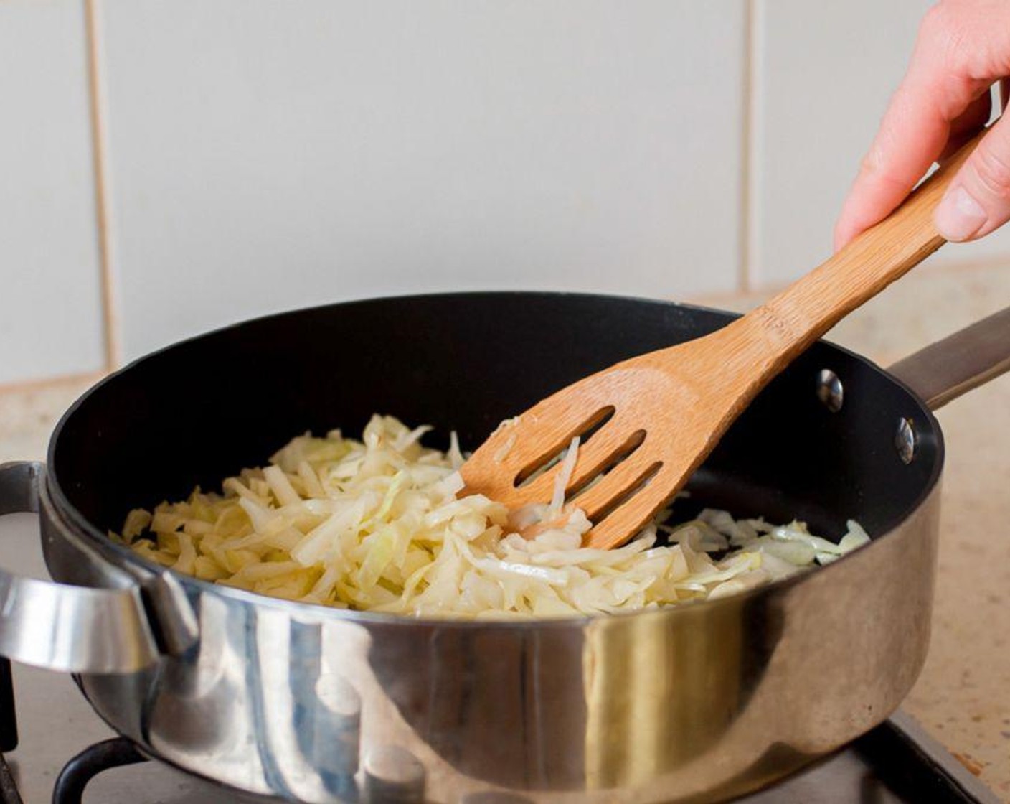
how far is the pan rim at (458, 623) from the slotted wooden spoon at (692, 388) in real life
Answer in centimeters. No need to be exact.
roughly 19 cm
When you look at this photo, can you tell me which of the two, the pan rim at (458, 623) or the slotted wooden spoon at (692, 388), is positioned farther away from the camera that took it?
the slotted wooden spoon
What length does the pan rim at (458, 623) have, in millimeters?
roughly 226 mm
